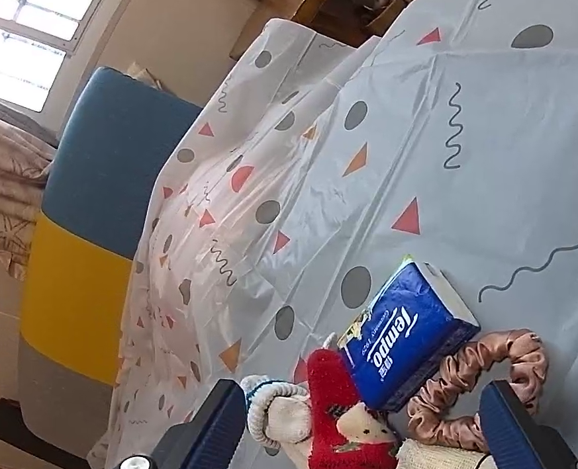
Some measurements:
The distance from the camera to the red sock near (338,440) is 20 centimeters.
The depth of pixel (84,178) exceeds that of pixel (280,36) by 27 centimeters.
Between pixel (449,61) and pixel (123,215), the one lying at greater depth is pixel (123,215).
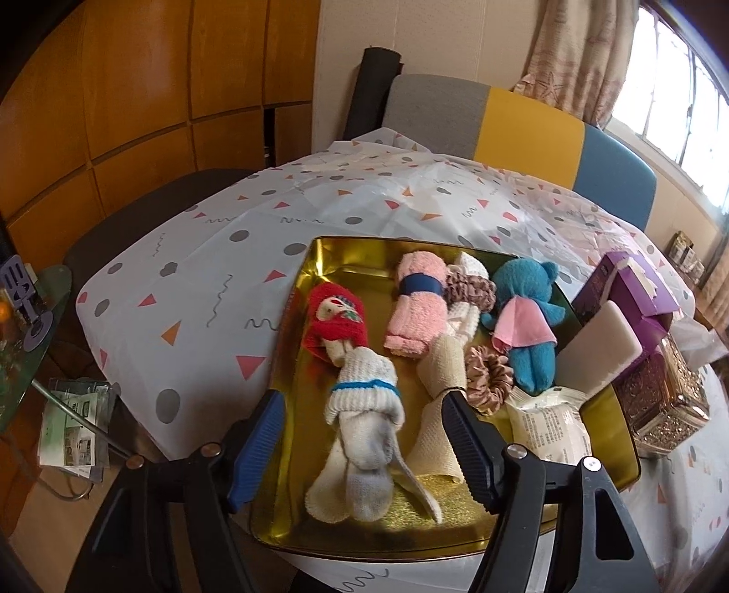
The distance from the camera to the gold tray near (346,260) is 31 centimeters.
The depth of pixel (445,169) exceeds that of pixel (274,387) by 39 centimeters.
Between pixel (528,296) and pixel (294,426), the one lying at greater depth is pixel (528,296).
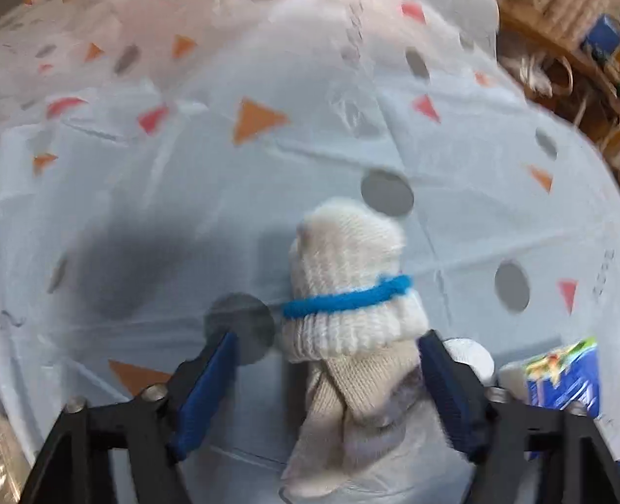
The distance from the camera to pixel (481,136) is 19 centimeters.
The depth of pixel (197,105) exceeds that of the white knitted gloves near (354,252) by 4 centimeters.
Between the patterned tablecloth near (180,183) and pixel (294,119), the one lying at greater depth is pixel (294,119).
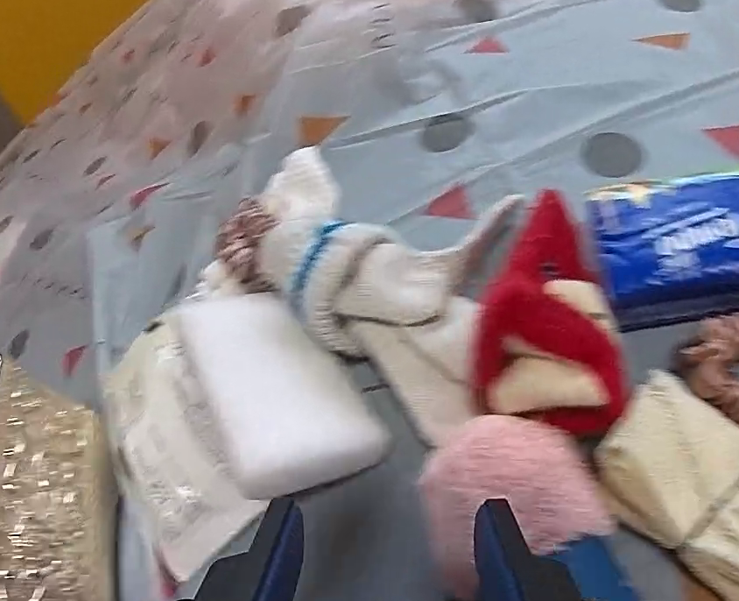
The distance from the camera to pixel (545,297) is 15 centimeters.
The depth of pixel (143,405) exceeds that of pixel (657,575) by 9 centimeters.
